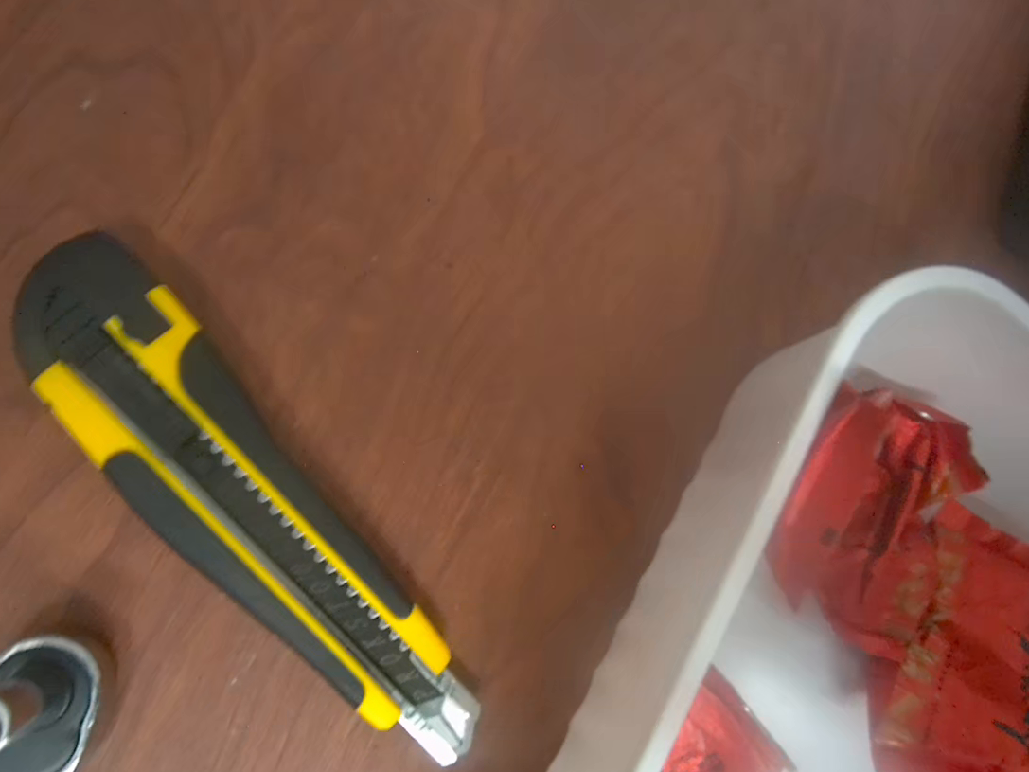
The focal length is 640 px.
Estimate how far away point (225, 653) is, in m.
0.18
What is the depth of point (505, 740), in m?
0.20
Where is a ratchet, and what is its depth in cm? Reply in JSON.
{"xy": [20, 728], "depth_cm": 14.6}
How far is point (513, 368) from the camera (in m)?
0.21
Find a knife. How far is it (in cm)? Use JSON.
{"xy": [247, 500], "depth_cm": 17.1}
